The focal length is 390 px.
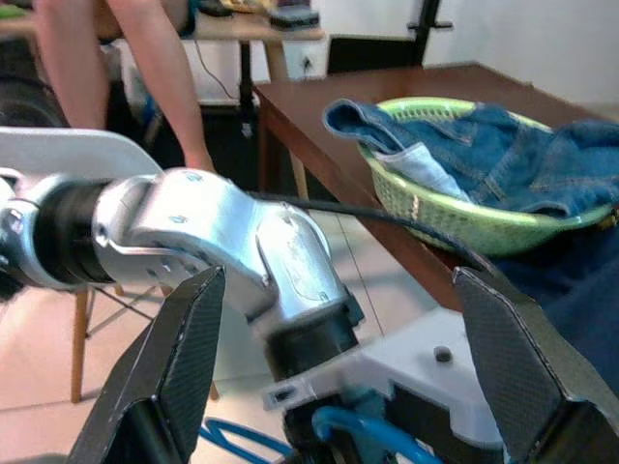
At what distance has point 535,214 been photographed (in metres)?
0.36

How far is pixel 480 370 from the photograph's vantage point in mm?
96

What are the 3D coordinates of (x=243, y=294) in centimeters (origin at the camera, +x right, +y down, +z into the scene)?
(-3.4, 3.6, 20.3)

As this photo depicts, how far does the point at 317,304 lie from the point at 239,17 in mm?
1145

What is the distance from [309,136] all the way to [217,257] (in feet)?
1.61

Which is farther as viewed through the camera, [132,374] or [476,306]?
[476,306]

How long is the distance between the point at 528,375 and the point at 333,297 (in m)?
0.14

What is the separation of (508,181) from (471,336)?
0.40 metres

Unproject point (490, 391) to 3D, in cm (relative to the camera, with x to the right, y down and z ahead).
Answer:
(4.3, 3.9, 9.1)

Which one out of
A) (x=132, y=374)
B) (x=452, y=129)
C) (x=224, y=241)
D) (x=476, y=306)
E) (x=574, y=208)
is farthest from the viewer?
(x=452, y=129)

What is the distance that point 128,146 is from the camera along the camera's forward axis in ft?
1.60

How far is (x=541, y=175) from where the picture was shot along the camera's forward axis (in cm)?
44.7

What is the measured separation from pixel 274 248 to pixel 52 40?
2.968ft

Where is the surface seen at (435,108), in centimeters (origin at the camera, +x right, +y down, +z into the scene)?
(17.9, -16.4, 54.7)

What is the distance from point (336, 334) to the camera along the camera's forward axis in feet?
0.67

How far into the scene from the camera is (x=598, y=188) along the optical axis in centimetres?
35.9

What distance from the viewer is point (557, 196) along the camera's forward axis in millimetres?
352

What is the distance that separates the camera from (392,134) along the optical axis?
16.10 inches

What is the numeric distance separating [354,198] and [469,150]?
0.557ft

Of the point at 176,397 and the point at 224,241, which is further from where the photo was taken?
the point at 224,241

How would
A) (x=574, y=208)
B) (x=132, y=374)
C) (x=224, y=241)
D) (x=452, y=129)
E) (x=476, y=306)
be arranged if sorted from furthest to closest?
(x=452, y=129) → (x=574, y=208) → (x=224, y=241) → (x=476, y=306) → (x=132, y=374)

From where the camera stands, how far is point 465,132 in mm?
480

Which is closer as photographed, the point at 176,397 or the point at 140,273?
the point at 176,397
